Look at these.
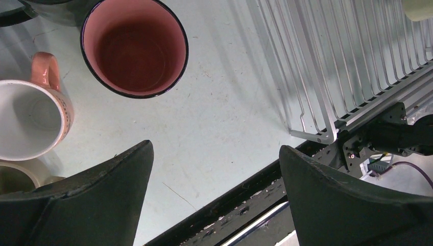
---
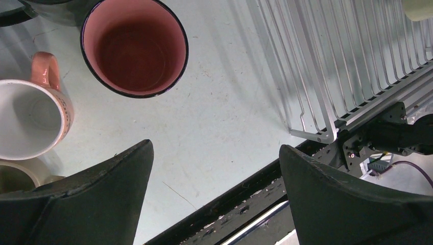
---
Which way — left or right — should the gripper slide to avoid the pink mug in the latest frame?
Right.
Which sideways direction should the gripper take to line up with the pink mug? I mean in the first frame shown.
Left.
